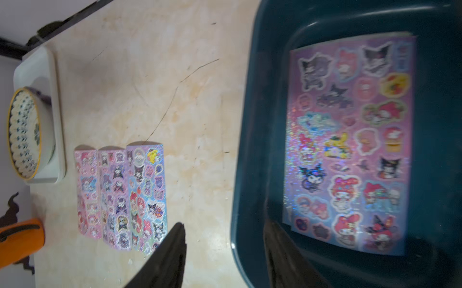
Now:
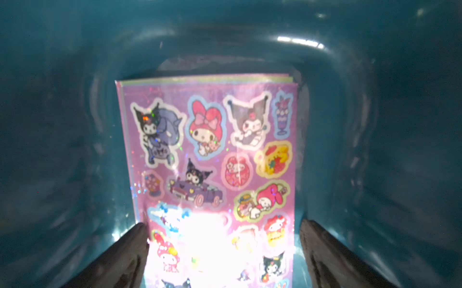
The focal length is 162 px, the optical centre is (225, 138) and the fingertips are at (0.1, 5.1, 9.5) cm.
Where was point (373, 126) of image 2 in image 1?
out of view
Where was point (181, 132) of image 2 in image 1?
[330, 68]
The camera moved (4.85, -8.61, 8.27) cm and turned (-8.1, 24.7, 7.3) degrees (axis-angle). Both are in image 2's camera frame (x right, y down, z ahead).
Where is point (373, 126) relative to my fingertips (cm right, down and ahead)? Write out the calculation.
In image 1: out of view, so can't triangulate
Estimated depth ≈ 7.6 cm
Right of the camera = (x - centre x) · depth / focal length = (373 - 225) · 7.6 / 162 = 6.9 cm
Down from the camera = (y - centre y) · depth / focal length = (126 - 138) · 7.6 / 162 = -0.6 cm
From the fingertips = (right, down, depth) - fingertips = (6.9, -0.6, 7.6) - (0.1, 5.1, 9.5) = (6.8, -5.7, -1.9) cm
Between the fingers? no
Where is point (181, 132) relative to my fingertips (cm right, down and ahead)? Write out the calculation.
In image 1: (330, 68)
Lens distortion: small, but non-square pixels can throw off triangulation
Estimated depth ≈ 7.7 cm
Right of the camera = (x - centre x) · depth / focal length = (181 - 225) · 7.7 / 162 = -2.1 cm
Down from the camera = (y - centre y) · depth / focal length = (132 - 138) · 7.7 / 162 = -0.3 cm
From the fingertips = (right, down, depth) - fingertips = (-2.1, -0.3, 7.7) - (0.1, 5.1, 9.5) = (-2.2, -5.4, -1.8) cm
Between the fingers? no
